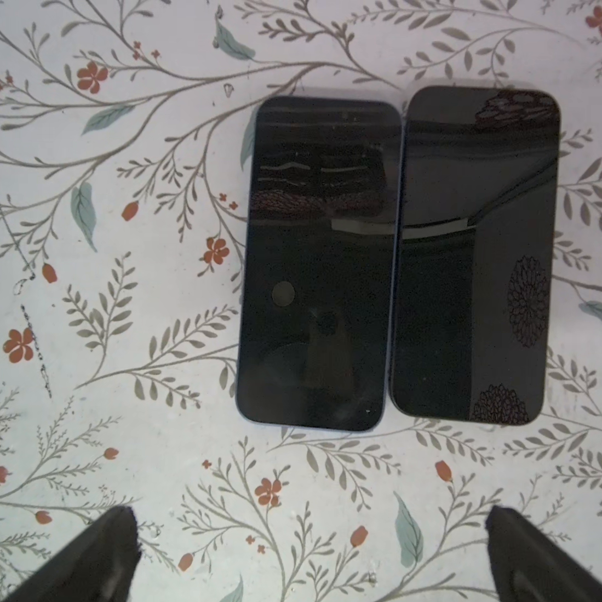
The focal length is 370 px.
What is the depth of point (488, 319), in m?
0.175
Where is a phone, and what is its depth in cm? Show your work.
Position in the image: (326, 162)
Endpoints: (245, 258), (391, 268)
Apparent size = sqrt((391 - 245)^2 + (268 - 258)^2) = 146 px
Physical size: about 7.1 cm
Depth = focal length * physical size / apparent size = 370 * 7.1 / 146 = 18.0 cm
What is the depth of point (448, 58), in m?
0.189
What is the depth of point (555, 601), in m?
0.071
